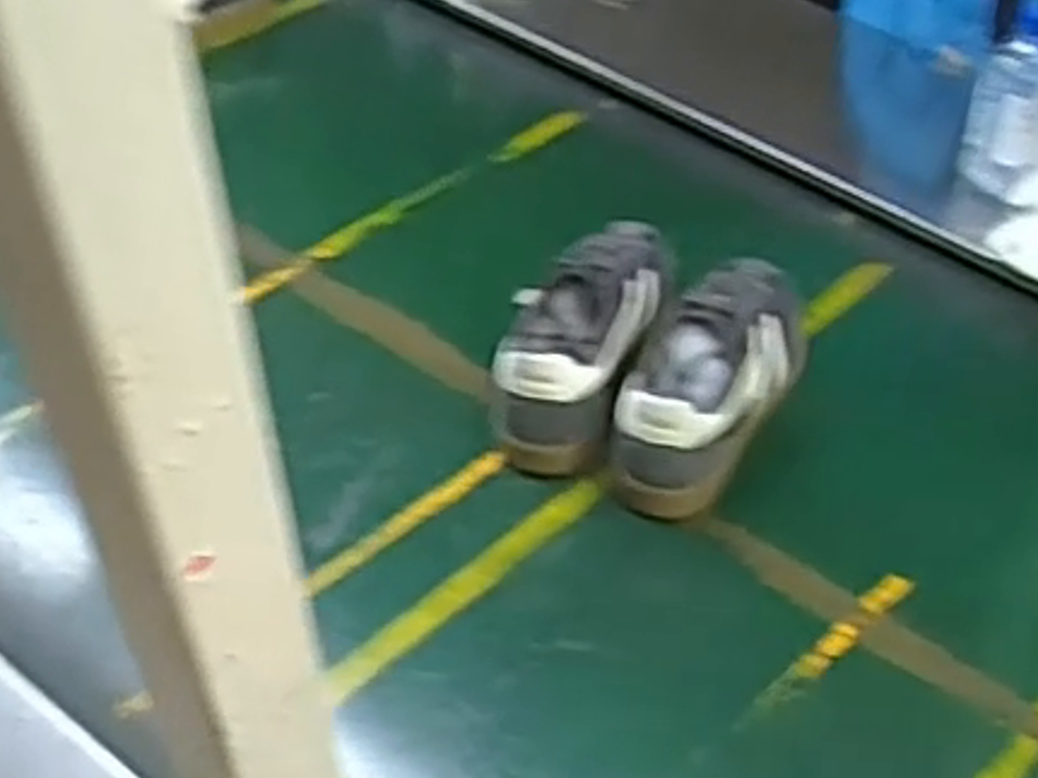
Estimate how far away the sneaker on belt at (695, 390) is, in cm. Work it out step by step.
Edge pixels: (782, 269), (625, 504)
Actual size ≈ 20.8 cm
Size in pixels = √((782 − 625)² + (504 − 269)²) = 283 px
Focal length ≈ 1410 px
Distance from the camera = focal length × actual size ÷ size in pixels = 1410 × 20.8 ÷ 283 = 103.6 cm
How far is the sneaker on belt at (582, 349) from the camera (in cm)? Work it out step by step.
Edge pixels: (624, 220), (521, 473)
Actual size ≈ 20.7 cm
Size in pixels = √((624 − 521)² + (473 − 220)²) = 273 px
Distance from the camera = focal length × actual size ÷ size in pixels = 1410 × 20.7 ÷ 273 = 106.9 cm
